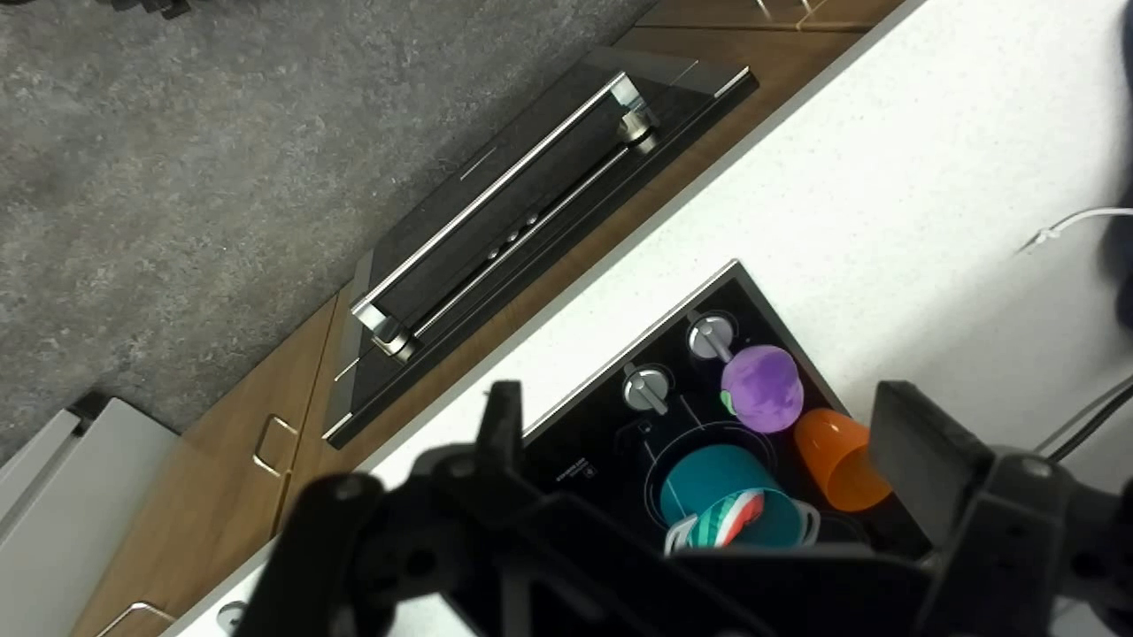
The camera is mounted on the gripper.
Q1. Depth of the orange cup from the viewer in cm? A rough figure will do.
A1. 58 centimetres

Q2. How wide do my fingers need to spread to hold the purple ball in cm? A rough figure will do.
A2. 7 centimetres

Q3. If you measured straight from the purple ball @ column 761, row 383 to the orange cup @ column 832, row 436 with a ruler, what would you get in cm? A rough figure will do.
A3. 10 centimetres

